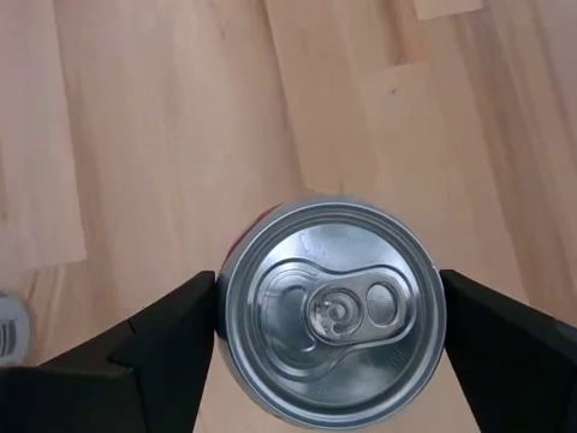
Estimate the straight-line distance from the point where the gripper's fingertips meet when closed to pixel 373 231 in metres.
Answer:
0.020

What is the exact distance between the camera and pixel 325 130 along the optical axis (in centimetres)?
24.0

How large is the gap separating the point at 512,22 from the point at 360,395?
0.255 meters

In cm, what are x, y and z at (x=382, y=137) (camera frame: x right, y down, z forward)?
(5.8, -4.8, 23.7)

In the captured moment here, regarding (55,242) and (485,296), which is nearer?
(485,296)

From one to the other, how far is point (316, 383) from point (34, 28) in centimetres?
29.6

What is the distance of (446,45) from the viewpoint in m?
0.243

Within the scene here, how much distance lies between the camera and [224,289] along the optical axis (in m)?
0.097

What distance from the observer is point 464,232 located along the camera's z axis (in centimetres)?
22.6

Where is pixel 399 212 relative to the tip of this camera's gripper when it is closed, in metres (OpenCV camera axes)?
(0.053, -0.022, 0.121)

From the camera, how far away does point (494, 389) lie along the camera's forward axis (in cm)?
7.8

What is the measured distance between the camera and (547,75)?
23.6 cm

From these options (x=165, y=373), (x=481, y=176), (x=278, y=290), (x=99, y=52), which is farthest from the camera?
(x=99, y=52)

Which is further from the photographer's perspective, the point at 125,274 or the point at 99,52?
the point at 99,52

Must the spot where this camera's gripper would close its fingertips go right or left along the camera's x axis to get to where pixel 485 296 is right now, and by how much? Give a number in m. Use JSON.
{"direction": "right", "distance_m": 0.031}

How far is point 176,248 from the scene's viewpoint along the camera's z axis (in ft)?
0.770

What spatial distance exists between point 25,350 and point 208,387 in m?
0.108

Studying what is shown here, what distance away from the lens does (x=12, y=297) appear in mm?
229

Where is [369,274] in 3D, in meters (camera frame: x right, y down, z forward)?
(0.020, 0.015, 0.097)

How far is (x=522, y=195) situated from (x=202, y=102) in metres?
0.202

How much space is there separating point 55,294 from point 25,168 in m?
0.082

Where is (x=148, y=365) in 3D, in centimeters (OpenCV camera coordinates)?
(-2.3, 2.4, 6.3)

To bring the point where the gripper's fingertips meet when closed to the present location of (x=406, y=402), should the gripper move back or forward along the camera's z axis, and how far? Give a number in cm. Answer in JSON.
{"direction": "back", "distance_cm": 1.7}

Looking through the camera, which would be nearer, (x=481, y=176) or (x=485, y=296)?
(x=485, y=296)

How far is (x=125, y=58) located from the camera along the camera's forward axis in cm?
25.5

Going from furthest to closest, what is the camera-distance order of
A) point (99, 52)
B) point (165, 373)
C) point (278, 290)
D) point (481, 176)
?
point (99, 52), point (481, 176), point (278, 290), point (165, 373)
